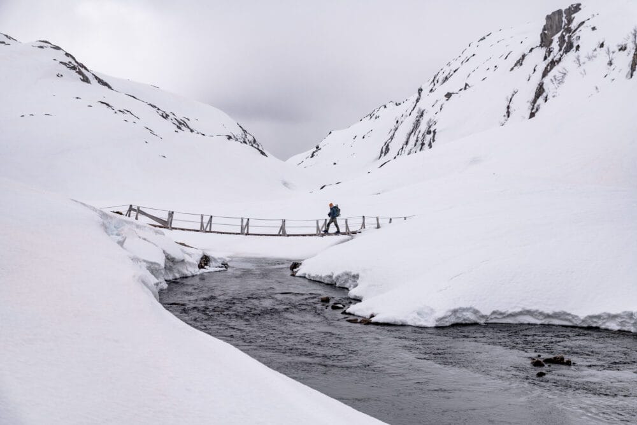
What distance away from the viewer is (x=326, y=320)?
1310 cm

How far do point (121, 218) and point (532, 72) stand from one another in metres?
80.1

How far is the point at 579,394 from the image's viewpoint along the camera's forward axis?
7.41 m

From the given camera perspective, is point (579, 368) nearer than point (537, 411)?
No

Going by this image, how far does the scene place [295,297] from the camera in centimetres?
1656

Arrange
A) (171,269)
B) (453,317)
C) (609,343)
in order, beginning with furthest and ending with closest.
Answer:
1. (171,269)
2. (453,317)
3. (609,343)

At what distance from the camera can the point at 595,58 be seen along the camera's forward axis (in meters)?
60.3

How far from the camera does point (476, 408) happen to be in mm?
6992

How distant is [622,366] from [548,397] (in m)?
2.83

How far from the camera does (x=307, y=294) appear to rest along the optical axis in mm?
17266

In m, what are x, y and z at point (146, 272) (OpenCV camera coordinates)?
(-5.00, 1.74, 12.38)

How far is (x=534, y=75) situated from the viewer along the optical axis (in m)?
75.6

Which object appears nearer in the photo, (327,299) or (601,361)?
(601,361)

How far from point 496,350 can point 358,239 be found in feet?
42.2

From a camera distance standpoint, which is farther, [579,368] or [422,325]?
[422,325]

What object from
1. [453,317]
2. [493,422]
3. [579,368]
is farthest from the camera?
[453,317]

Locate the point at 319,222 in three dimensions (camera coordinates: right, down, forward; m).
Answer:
(0.09, 0.88, 39.09)

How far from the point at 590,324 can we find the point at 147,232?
1740 centimetres

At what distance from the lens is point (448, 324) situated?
12344 millimetres

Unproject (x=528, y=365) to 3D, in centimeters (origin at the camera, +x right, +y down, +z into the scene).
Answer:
(444, 323, 898)

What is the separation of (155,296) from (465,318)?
8.68 m

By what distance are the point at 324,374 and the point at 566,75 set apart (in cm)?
7063

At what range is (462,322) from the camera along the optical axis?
12.5 meters
